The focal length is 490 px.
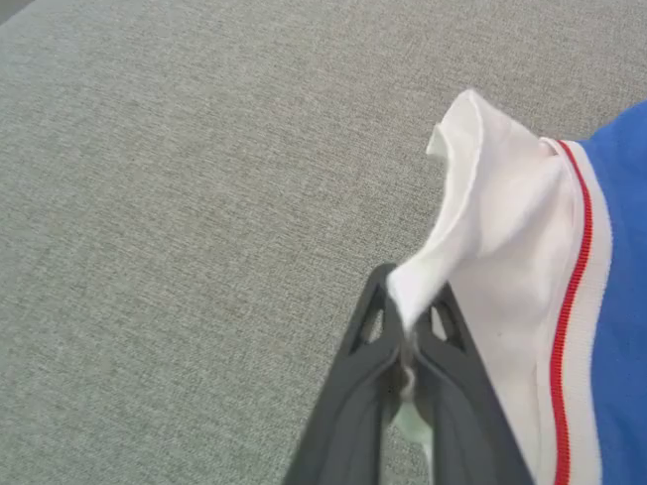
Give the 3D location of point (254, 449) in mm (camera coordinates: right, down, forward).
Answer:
(-22, 68, 173)

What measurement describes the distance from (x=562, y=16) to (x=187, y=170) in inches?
8.64

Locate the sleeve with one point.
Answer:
(507, 220)

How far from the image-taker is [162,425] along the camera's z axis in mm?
181

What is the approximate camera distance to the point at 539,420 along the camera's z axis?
142mm

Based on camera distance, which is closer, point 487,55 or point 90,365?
point 90,365

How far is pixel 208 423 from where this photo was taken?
7.03 inches

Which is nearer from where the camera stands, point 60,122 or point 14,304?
point 14,304

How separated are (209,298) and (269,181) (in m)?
0.053

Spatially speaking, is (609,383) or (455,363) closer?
(455,363)

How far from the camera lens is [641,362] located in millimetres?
153

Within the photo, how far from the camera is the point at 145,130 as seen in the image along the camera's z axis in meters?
0.237

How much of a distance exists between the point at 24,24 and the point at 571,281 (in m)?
0.320

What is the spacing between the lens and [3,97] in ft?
0.866

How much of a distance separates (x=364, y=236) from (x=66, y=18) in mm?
225

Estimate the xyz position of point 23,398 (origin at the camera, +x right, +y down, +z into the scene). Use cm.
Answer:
(-10.1, 5.3, 19.3)

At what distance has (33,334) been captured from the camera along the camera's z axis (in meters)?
0.202

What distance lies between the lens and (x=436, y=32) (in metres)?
0.252
